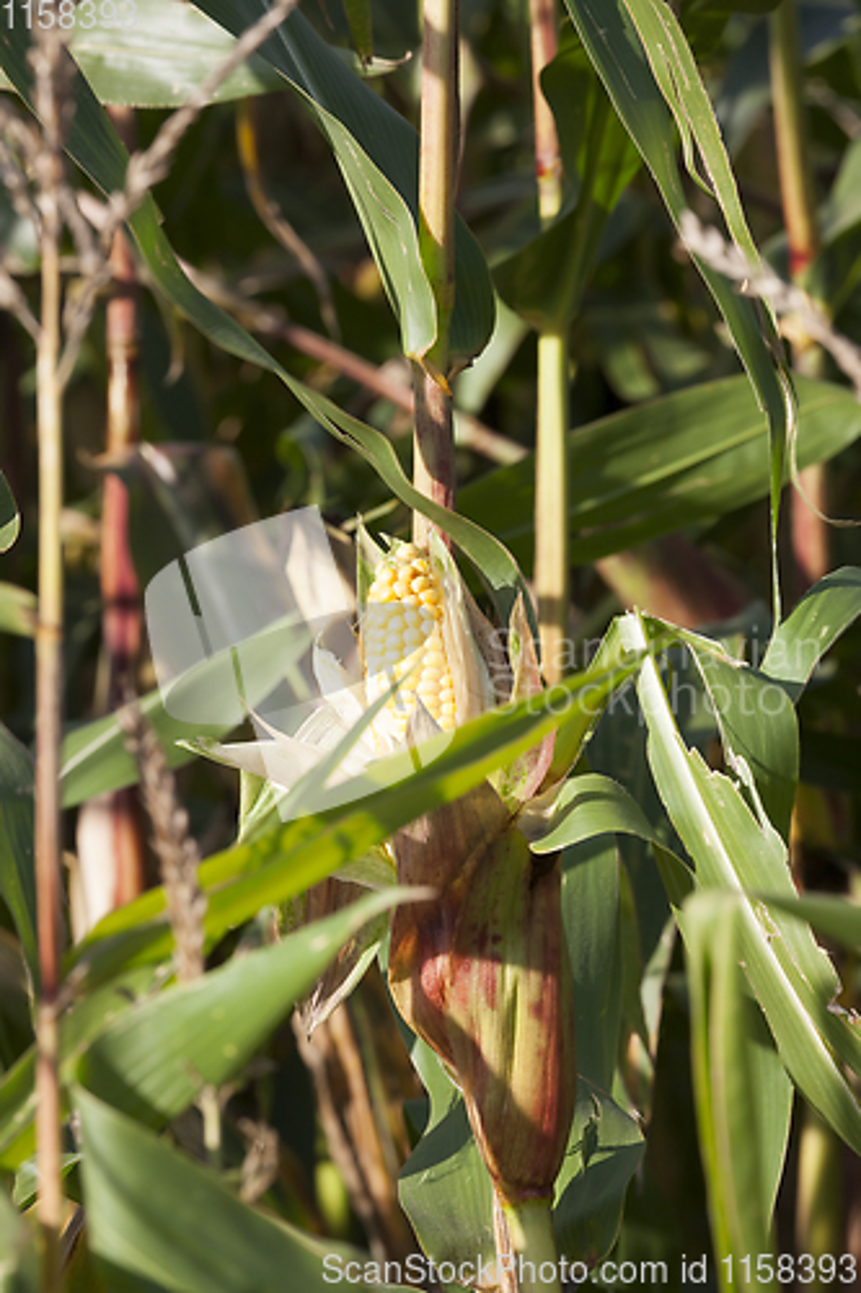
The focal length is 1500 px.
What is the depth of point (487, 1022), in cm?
50.9
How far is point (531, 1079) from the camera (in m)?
0.51
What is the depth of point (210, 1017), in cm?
40.4
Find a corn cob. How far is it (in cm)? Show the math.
Position in the image: (407, 640)
Edge pixels: (399, 544), (404, 733)
Size in the image = sqrt((404 - 399)^2 + (733 - 544)^2) = 189 px
True size: about 6.9 cm
Distance from the camera = focal length * true size / size in the image = 1500 * 6.9 / 189 = 54.8 cm
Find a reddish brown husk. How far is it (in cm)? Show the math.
Position in the image: (495, 1002)
Edge pixels: (433, 815), (531, 1193)
Size in the image = sqrt((531 - 433)^2 + (1193 - 815)^2) = 390 px
True size: about 13.4 cm
Distance from the camera = focal length * true size / size in the image = 1500 * 13.4 / 390 = 51.5 cm
